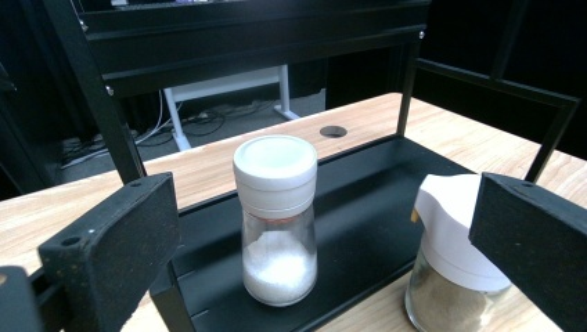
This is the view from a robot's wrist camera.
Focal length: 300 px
The range from the camera to the white cap is 18 centimetres.
The real width of the white cap is roughly 5 centimetres.
